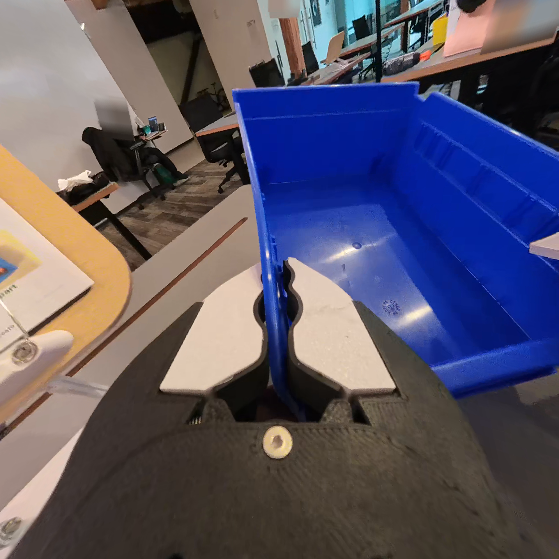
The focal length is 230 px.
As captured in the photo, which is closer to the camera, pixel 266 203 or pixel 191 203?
pixel 266 203

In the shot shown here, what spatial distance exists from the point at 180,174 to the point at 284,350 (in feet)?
15.270

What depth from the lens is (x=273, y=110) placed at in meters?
0.248

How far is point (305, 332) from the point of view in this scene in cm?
8.0

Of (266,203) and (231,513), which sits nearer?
(231,513)

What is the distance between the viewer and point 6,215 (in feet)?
0.548

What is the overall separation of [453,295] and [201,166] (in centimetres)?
518.2

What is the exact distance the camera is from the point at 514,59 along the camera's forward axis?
3.346ft

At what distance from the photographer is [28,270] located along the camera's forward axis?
16.2 centimetres

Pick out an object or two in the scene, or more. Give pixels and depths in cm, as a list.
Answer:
- printed white sheet [49, 278]: 16.4 cm
- seated person [121, 157]: 336.2 cm
- empty blue plastic bin [332, 145]: 28.5 cm

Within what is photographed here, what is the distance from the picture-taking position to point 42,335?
0.479ft

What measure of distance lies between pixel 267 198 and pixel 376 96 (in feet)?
0.524

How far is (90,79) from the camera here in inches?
130.26

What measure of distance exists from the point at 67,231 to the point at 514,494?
362 mm

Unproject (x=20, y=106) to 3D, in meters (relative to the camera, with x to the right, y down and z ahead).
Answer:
(-3.202, -2.136, 2.899)

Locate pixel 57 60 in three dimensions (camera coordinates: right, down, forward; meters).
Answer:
(-2.878, -2.836, 3.044)

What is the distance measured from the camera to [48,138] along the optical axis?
312.9 centimetres

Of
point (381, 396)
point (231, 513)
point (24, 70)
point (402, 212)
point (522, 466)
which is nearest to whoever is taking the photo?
point (231, 513)
